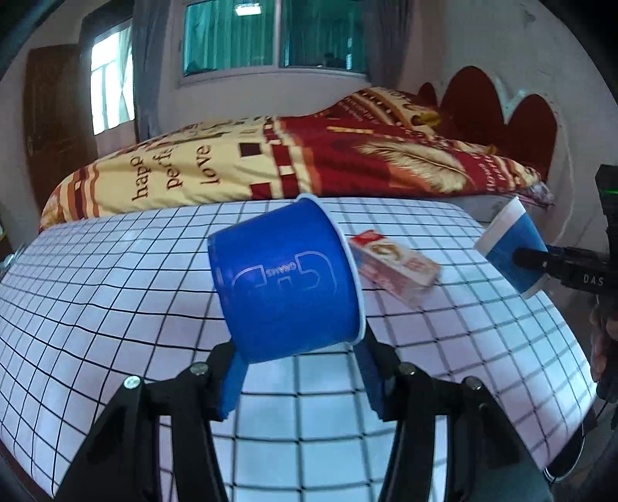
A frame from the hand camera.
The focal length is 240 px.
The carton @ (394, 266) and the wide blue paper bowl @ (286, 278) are 18.5 centimetres apart.
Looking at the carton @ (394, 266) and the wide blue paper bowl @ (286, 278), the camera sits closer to the wide blue paper bowl.
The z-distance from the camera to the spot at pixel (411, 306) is 23.4 centimetres.
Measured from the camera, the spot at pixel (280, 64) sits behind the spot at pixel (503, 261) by 121.4 centimetres.
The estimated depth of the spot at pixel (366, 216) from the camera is 40.2 centimetres.
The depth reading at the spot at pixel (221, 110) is 152.0 centimetres.
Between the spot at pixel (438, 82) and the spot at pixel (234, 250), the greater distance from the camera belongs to the spot at pixel (438, 82).
